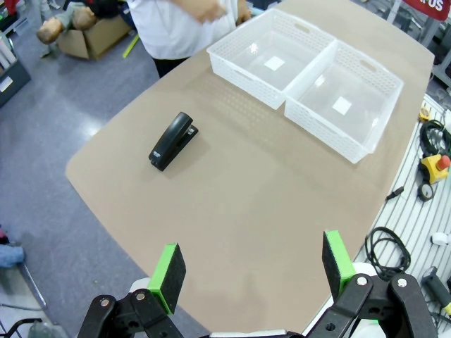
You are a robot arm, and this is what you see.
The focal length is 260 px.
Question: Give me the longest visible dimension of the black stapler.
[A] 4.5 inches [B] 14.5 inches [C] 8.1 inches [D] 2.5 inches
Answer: [A] 4.5 inches

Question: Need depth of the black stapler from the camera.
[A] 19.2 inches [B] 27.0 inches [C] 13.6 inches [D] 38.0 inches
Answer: [A] 19.2 inches

